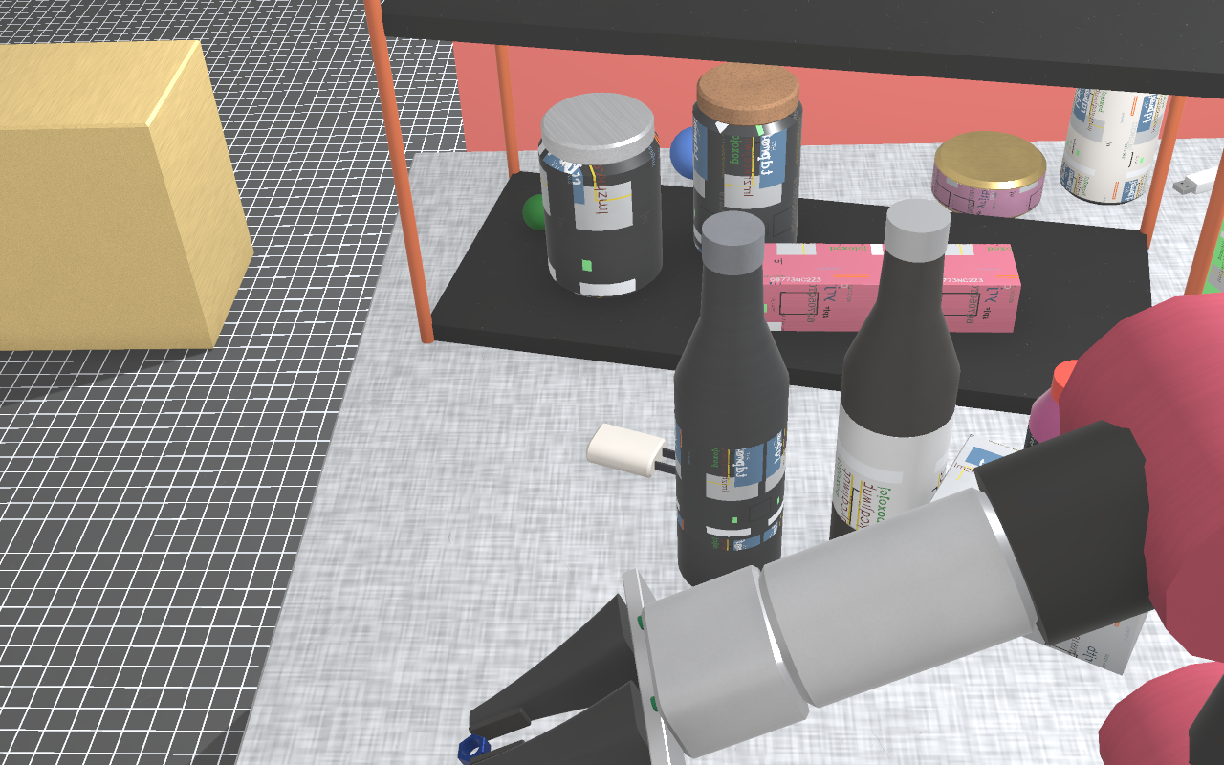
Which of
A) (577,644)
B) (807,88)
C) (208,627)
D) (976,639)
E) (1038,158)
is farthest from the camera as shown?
(208,627)

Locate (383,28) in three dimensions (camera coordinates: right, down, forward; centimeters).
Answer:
(-13.7, -21.3, 82.6)

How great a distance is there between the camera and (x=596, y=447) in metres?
0.862

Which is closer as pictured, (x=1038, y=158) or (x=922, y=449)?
(x=922, y=449)

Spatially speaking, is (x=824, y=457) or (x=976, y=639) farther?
(x=824, y=457)

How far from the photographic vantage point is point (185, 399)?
6.545ft

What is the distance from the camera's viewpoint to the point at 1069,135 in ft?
3.493

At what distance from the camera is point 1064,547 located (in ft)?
1.308

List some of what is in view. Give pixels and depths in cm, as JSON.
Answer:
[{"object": "bottle", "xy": [898, 380], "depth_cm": 69.1}, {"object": "plug", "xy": [1196, 182], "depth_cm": 107.3}]

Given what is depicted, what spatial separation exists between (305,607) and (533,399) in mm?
216

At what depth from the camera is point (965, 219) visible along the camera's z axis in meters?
1.040

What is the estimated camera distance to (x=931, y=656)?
41.8cm

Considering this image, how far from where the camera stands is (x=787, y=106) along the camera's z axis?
927mm

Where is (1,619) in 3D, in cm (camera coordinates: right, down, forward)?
(-74.7, 29.0, 168.6)

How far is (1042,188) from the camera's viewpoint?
3.513 feet

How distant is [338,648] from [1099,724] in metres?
0.408

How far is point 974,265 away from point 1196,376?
1.750 feet

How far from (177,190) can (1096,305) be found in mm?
1384
